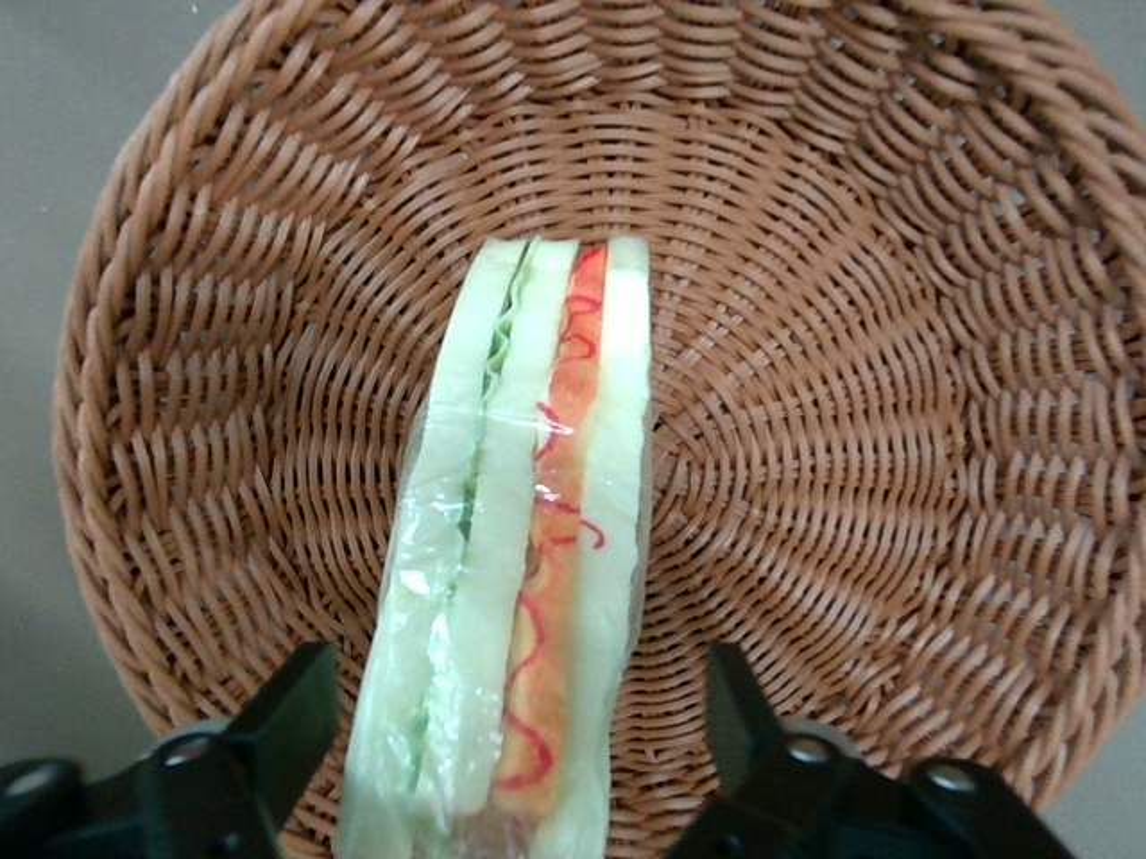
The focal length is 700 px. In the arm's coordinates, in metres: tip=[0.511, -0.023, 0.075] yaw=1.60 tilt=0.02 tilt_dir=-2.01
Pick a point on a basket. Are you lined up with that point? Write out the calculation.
Basket: pixel (894, 360)
Going straight down, the gripper lands at: (526, 661)
Offset right in the picture ≈ 0.109 m
Offset up in the picture ≈ 0.066 m
Picture right, in the arm's axes = (cos(yaw), sin(yaw)) = (cos(1.60), sin(1.60)) = (-0.029, 1.000)
Picture up, in the arm's axes = (-sin(yaw), cos(yaw)) = (-1.000, -0.029)
Move = offset right × picture right + offset up × picture up = 0.109 × (-0.029, 1.000) + 0.066 × (-1.000, -0.029) = (-0.069, 0.107) m
Target = tip + move = (0.511, -0.023) + (-0.069, 0.107) = (0.442, 0.084) m
Length of the move = √((-0.069)² + 0.107²) = 0.127 m
Lined up (within 0.02 m)? 0.127 ≥ 0.02, so no
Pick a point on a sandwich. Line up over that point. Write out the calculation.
Sandwich: pixel (536, 539)
Going straight down, the gripper lands at: (526, 661)
Offset right in the picture ≈ 0.004 m
Offset up in the picture ≈ 0.036 m
Picture right, in the arm's axes = (cos(yaw), sin(yaw)) = (cos(1.60), sin(1.60)) = (-0.029, 1.000)
Picture up, in the arm's axes = (-sin(yaw), cos(yaw)) = (-1.000, -0.029)
Move = offset right × picture right + offset up × picture up = 0.004 × (-0.029, 1.000) + 0.036 × (-1.000, -0.029) = (-0.036, 0.003) m
Target = tip + move = (0.511, -0.023) + (-0.036, 0.003) = (0.475, -0.020) m
Length of the move = √((-0.036)² + 0.003²) = 0.036 m
Lined up before the move (within 0.02 m)? 0.036 ≥ 0.02, so no
